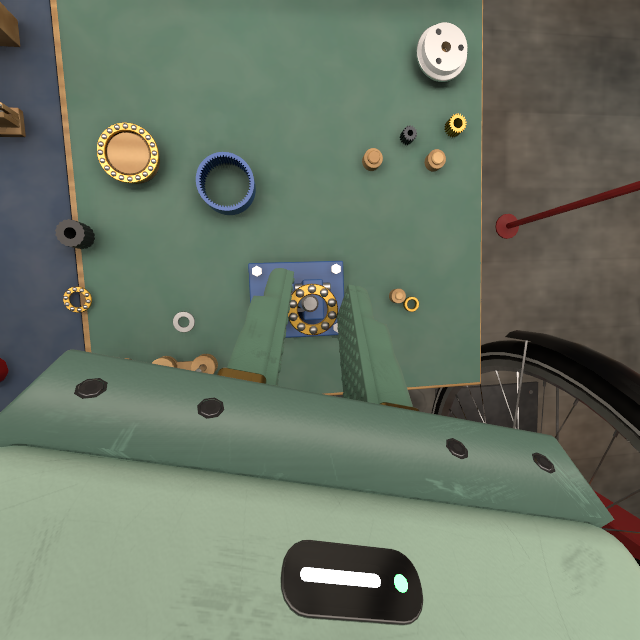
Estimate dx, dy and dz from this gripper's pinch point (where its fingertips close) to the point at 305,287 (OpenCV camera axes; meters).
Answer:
(-0.006, -0.004, 0.002)

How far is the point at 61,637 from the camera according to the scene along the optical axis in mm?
31

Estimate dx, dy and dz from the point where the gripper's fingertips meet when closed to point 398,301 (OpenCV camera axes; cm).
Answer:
(8.8, -0.8, 18.8)

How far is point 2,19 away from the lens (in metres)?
0.269

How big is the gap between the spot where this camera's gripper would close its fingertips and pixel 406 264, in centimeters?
22.4

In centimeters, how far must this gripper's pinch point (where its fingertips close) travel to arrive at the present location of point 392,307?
21.4

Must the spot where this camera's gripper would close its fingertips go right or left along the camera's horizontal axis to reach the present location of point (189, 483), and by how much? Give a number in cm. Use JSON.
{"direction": "left", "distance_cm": 1.8}

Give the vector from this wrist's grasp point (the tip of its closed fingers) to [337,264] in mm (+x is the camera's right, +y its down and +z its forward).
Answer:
(20, -46, 174)

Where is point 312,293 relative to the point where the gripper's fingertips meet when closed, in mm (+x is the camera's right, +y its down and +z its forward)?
(-2, -1, 2)

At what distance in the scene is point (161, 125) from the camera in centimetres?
30.7

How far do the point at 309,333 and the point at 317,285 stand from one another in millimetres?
24

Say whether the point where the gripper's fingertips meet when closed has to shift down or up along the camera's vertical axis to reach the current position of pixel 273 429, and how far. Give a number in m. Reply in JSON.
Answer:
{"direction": "down", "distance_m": 0.032}

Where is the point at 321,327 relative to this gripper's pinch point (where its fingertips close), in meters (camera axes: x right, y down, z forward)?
(0.002, 0.016, 0.004)

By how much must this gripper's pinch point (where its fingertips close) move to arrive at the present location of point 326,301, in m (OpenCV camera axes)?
(0.005, 0.003, 0.004)

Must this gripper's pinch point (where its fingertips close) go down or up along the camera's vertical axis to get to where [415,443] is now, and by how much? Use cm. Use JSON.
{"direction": "down", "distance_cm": 3.7}

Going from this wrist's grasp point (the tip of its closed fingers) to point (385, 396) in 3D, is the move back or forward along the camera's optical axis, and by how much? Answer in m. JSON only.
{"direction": "back", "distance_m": 0.062}

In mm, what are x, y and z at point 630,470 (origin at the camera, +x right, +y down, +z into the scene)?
(1422, 689, 1421)

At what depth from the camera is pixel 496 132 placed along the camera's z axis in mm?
1222

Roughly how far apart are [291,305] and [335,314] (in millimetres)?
23

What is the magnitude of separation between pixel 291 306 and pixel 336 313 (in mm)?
23
